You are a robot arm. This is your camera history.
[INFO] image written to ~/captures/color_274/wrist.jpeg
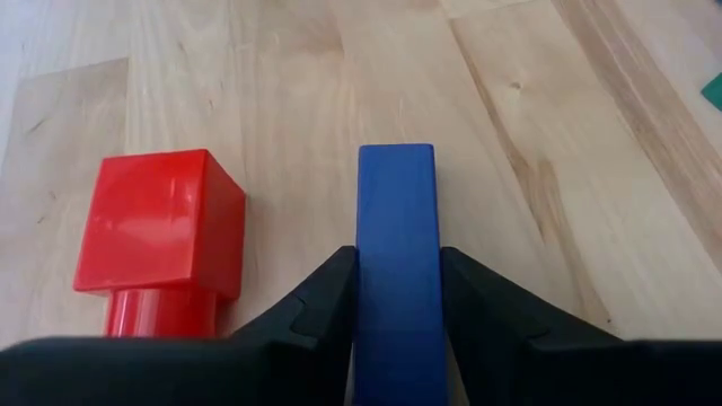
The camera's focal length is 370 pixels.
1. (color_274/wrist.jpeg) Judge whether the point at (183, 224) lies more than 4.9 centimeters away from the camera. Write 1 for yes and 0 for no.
1
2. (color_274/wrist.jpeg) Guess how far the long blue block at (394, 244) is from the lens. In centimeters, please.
10.2
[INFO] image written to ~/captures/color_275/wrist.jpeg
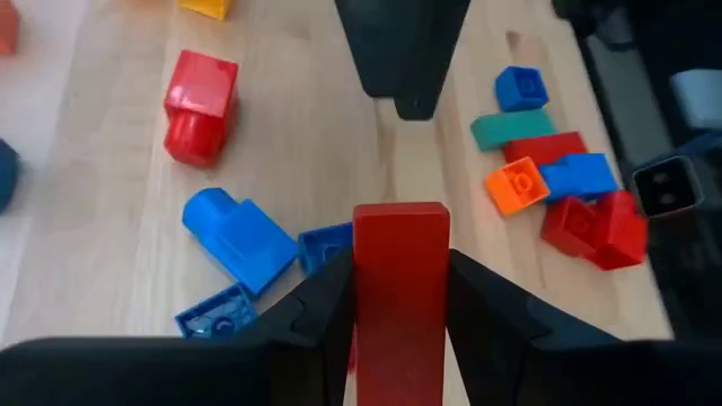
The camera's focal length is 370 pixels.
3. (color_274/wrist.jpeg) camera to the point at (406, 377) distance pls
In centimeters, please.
9.0
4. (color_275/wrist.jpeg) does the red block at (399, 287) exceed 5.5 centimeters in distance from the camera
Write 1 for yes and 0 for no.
1
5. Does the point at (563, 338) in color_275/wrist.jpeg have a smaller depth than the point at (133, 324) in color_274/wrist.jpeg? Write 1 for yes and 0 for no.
1
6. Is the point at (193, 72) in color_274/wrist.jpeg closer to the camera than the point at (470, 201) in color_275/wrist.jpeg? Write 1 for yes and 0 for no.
1
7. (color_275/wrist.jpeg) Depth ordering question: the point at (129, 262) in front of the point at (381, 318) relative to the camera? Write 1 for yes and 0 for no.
0
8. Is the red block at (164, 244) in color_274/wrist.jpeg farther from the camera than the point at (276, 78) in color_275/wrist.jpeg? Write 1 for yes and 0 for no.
0
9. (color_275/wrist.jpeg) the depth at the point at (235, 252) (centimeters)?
17.5
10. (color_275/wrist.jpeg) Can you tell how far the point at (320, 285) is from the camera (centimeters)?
8.0
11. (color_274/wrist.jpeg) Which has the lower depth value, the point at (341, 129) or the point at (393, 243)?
point at (393, 243)
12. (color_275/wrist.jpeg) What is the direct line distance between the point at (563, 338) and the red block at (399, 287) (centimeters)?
4.5
